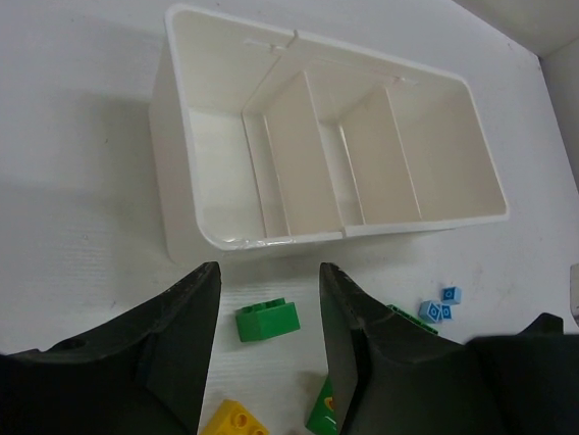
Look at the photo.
(1) If the pale blue lego at (453, 295) tows the green brick at (269, 319) behind it, which way is the pair heading in the image, right or left?
(A) left
(B) right
Solution: (B)
(2) An arrow drawn on the photo from the pale blue lego at (453, 295) to the green brick at (269, 319) points which way horizontally, left or right?
(A) right
(B) left
Solution: (B)
